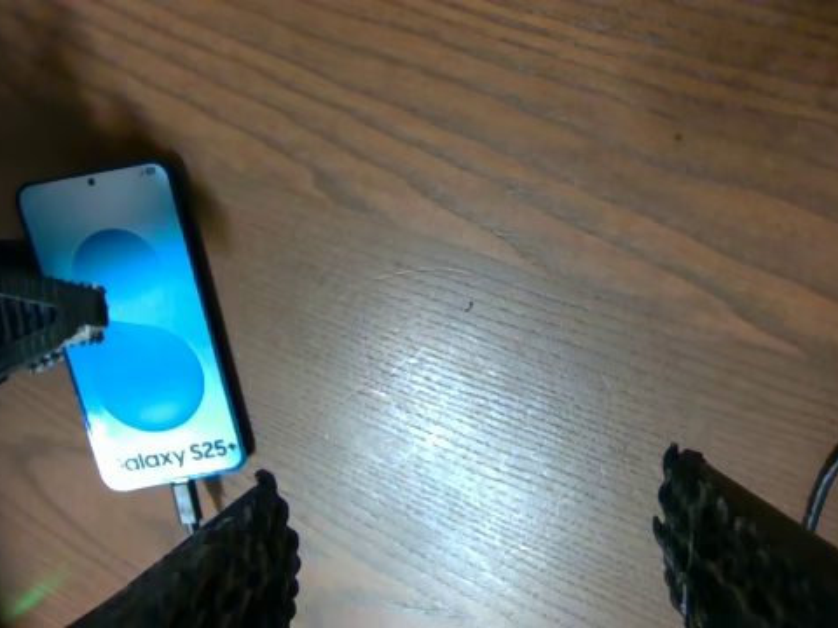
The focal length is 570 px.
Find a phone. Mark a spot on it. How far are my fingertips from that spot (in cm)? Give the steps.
Where the fingertips would meet: pixel (456, 519), depth ≈ 9.5 cm
Phone: pixel (107, 227), depth ≈ 25.8 cm
Ahead = object depth - fingertip depth = 25.8 - 9.5 = 16.3 cm
Right of the fingertips ≈ -16.0 cm
Down from the fingertips ≈ -7.3 cm
Straight-line distance = √(ahead² + right² + down²) = √(16.3² + (-16.0)² + (-7.3)²) = 24.0 cm
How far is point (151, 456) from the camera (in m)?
0.29
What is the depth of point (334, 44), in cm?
23.1
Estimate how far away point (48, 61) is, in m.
0.27
